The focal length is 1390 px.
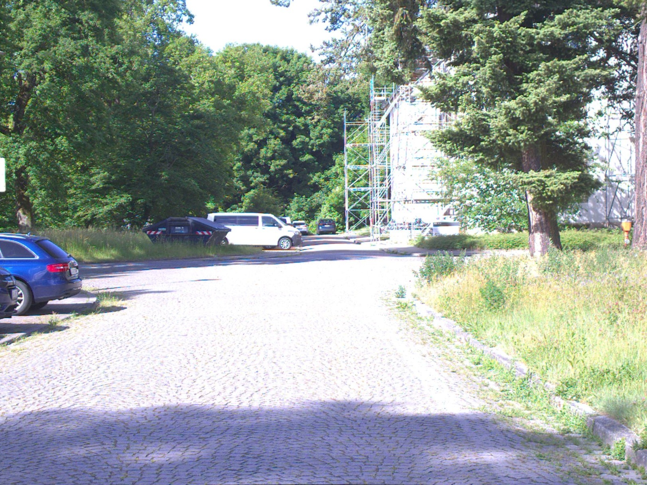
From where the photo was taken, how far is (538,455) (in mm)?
9179

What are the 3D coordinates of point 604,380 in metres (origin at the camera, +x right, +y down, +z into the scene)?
(2.27, 1.11, 11.20)

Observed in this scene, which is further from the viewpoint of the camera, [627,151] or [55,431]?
[627,151]

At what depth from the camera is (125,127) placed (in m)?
77.0

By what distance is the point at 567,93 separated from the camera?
31.0m

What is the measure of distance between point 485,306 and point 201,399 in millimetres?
9423

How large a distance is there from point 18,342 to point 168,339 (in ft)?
7.96

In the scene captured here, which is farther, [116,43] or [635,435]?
[116,43]

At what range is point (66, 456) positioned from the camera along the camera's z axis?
887 centimetres

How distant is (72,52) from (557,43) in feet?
148

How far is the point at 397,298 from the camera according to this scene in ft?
88.0

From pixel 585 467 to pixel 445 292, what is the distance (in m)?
16.3

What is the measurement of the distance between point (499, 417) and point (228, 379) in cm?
301

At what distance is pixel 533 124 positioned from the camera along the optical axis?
30696 millimetres

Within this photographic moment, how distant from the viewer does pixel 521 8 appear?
31.6 metres

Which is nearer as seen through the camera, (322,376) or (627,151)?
(322,376)

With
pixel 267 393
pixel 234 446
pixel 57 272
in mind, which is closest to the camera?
pixel 234 446

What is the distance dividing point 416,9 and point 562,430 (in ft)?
78.6

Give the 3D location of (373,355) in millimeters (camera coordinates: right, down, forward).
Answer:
(562, 1264, 15590)

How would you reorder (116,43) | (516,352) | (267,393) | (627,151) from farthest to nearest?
1. (116,43)
2. (627,151)
3. (516,352)
4. (267,393)

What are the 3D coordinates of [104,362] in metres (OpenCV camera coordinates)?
(-2.34, 1.27, 14.74)

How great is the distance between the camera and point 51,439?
9.78 meters

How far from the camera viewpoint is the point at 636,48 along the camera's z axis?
120 ft
